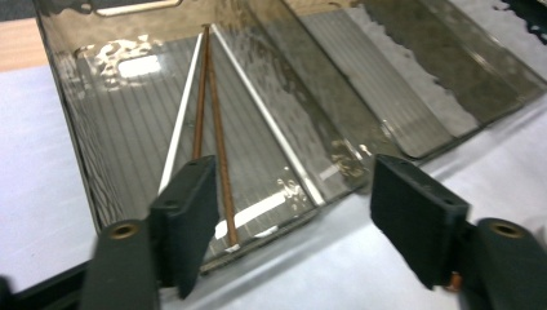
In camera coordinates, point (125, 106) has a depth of 0.254 m.
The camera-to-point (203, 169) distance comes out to 0.087 m.
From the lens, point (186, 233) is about 0.068 m away.
